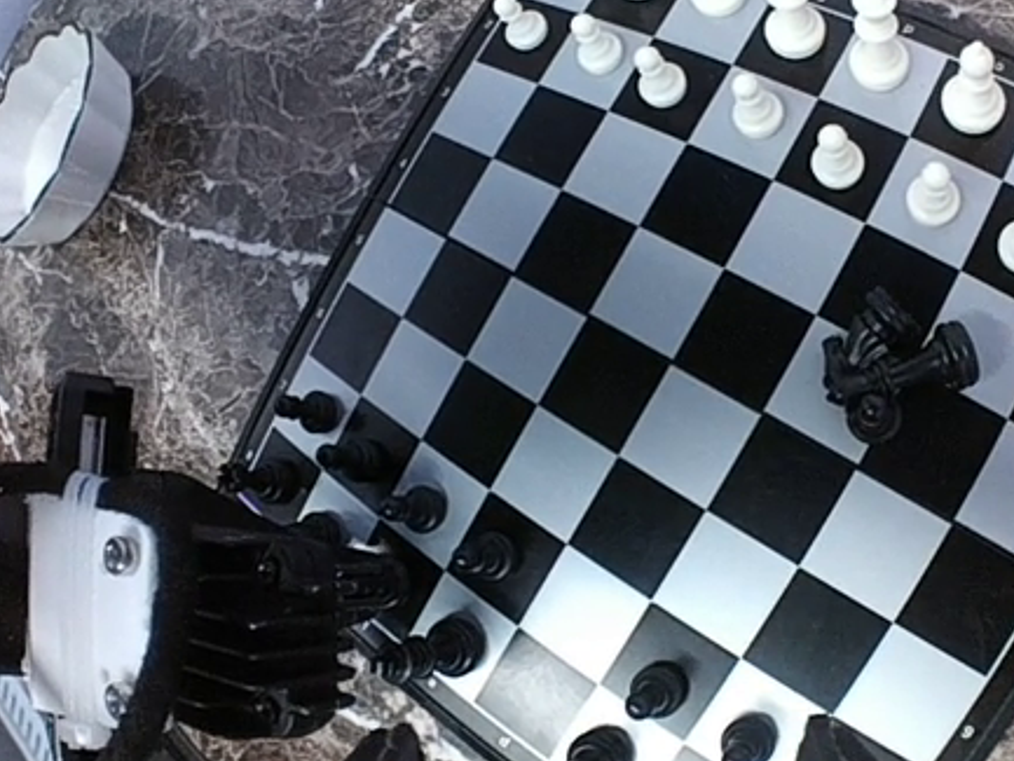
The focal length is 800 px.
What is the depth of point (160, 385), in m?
0.34
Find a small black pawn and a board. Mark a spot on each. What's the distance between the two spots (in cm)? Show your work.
Small black pawn: at (661, 687), depth ≈ 21.8 cm
Board: at (584, 291), depth ≈ 25.4 cm
Gap in the image plane ≈ 11.8 cm
Depth gap = 25.4 - 21.8 = 3.6 cm
Distance = √(gap in the image plane² + depth gap²) = √(11.8² + 3.6²) = 12.3 cm
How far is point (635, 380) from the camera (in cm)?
24.3
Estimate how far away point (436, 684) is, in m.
0.25
